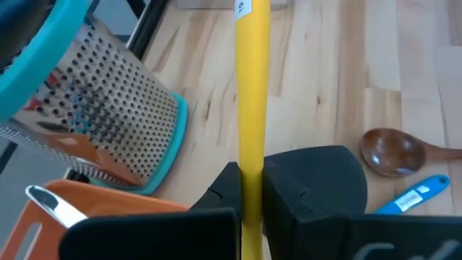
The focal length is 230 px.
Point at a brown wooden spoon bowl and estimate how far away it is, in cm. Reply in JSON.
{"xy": [393, 150], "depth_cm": 25.3}
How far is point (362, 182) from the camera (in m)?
0.244
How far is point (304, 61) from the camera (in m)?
0.350
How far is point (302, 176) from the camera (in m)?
0.256
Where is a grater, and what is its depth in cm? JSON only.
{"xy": [108, 108], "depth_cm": 20.9}
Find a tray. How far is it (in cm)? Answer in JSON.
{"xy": [108, 201], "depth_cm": 25.1}
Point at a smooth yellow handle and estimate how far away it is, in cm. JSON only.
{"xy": [252, 108], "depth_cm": 9.2}
